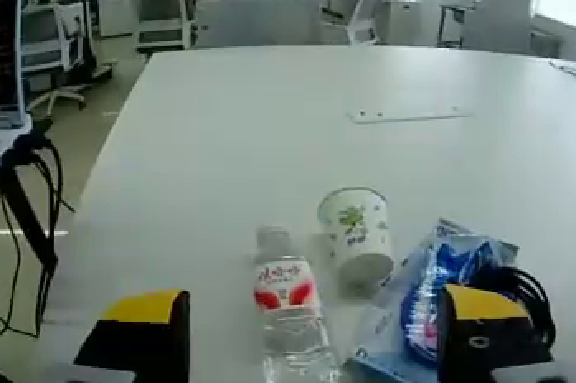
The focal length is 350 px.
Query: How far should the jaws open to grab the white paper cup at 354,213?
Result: 5.6 centimeters
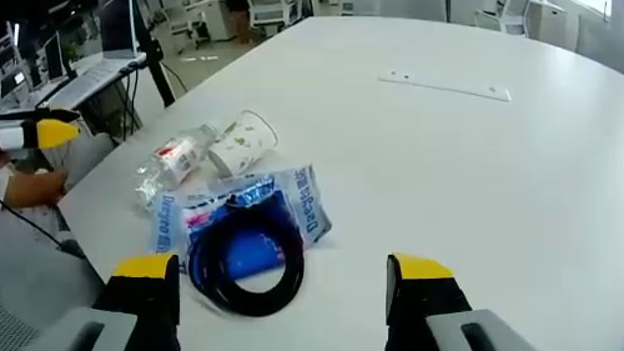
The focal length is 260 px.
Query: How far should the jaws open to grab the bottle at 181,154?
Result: 5.4 centimeters
